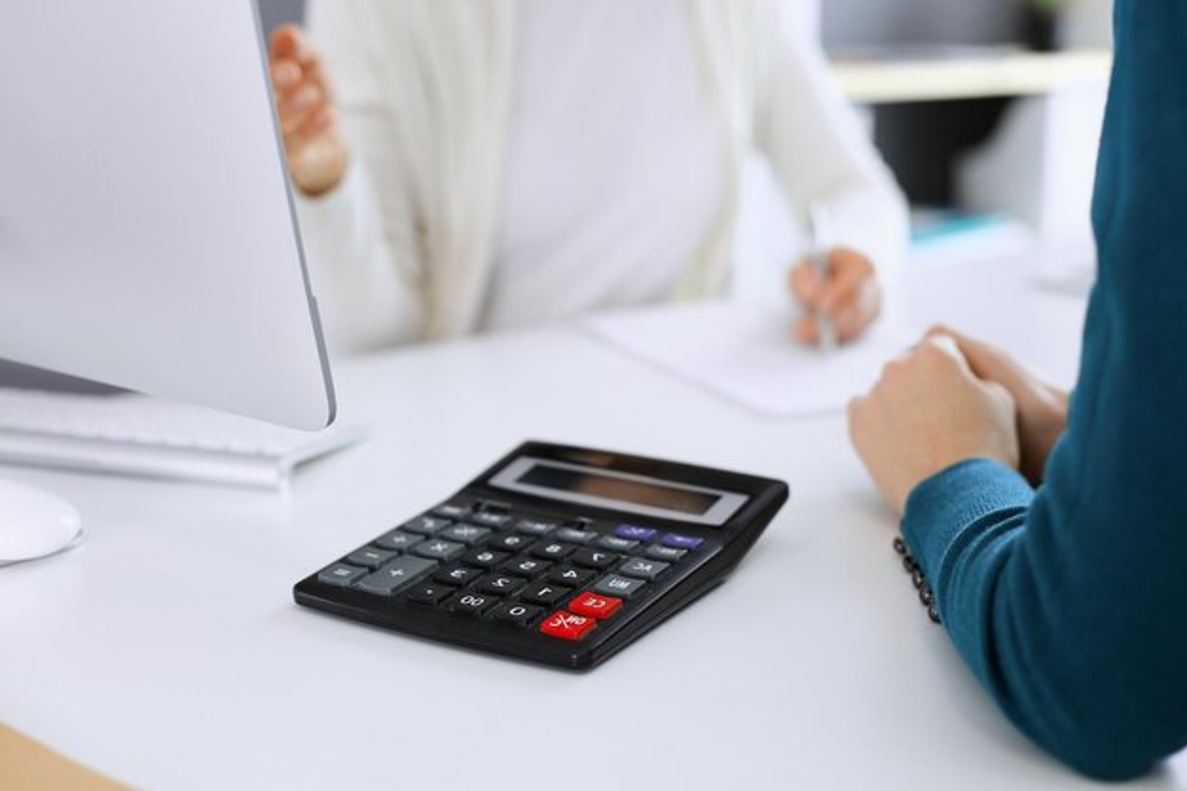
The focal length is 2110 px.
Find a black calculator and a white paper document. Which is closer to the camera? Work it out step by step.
Black calculator: pixel (552, 556), depth ≈ 95.0 cm
White paper document: pixel (753, 355), depth ≈ 134.6 cm
Depths: 95.0 < 134.6
Closer to the camera: black calculator
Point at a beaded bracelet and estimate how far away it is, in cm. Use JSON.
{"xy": [918, 579], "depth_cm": 94.7}
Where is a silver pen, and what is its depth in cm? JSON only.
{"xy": [821, 270], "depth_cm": 140.5}
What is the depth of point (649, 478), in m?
1.026
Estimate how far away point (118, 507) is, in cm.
107.5
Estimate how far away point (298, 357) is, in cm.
94.3
